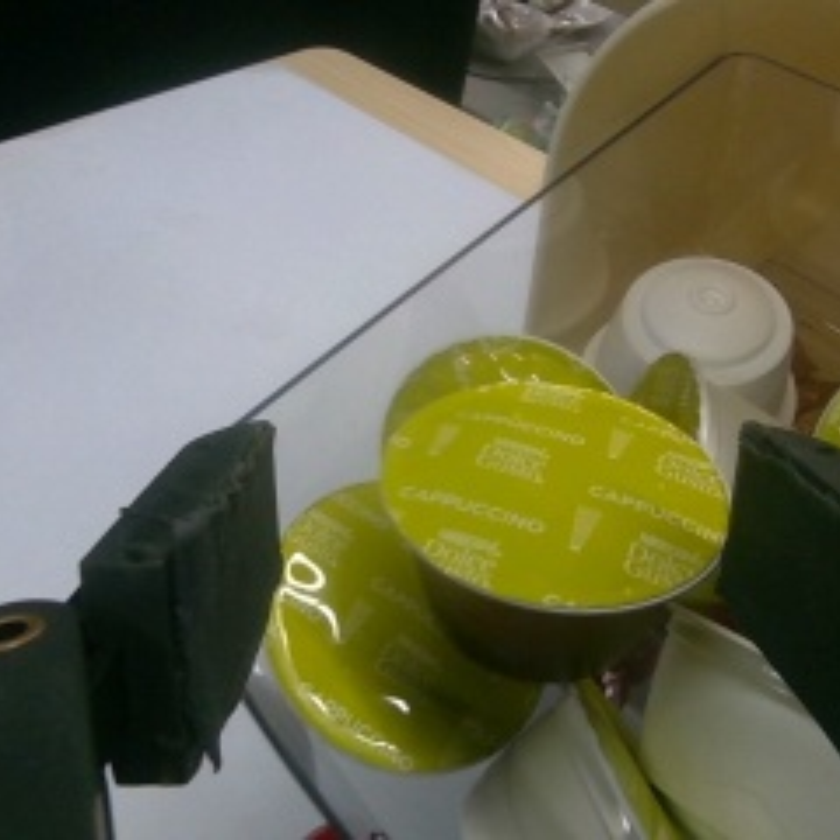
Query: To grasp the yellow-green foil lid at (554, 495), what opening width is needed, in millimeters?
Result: ~45 millimeters
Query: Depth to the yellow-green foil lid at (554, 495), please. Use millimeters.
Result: ~114 millimeters
